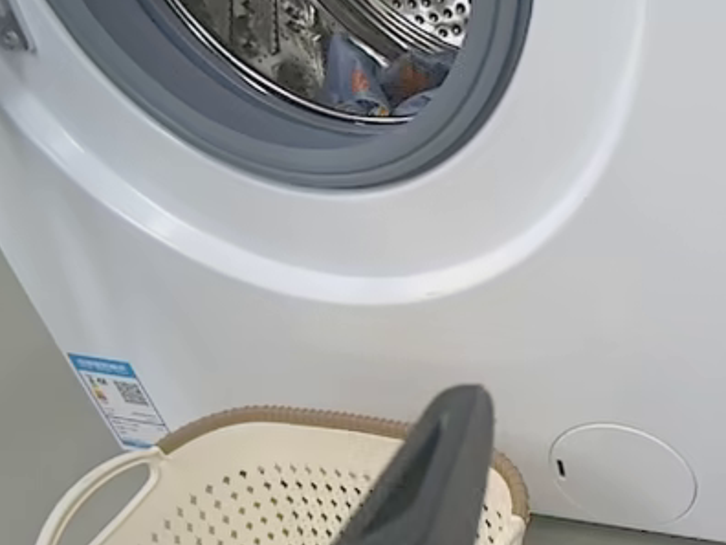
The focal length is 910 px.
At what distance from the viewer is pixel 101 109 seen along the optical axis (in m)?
0.65

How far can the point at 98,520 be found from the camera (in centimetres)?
89.5

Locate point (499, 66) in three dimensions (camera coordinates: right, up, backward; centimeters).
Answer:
(7.0, 10.9, -47.6)

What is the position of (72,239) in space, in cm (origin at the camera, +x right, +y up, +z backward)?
(-19.6, 2.4, -71.4)

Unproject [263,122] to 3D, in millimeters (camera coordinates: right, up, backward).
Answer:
(-61, 97, -622)

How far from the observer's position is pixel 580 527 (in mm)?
664

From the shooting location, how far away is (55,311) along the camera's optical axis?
2.563 ft

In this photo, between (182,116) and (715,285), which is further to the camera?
(182,116)

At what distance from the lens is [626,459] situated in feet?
1.92

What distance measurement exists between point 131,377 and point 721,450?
0.47 m

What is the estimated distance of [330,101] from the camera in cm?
70.9

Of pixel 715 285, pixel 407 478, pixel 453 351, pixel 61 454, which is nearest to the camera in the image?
pixel 407 478

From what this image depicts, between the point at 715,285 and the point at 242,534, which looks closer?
the point at 715,285

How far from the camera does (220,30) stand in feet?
2.28

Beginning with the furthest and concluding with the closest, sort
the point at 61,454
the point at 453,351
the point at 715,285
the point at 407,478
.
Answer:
the point at 61,454 > the point at 453,351 > the point at 715,285 > the point at 407,478

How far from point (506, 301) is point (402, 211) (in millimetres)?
86

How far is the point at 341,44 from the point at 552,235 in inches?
10.74

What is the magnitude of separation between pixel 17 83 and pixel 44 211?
0.306ft

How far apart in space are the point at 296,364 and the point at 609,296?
0.26 m

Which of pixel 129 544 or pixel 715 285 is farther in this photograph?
pixel 129 544

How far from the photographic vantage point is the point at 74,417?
3.180 ft

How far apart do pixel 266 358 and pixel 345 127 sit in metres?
0.19

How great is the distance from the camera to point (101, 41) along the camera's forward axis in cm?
60.9
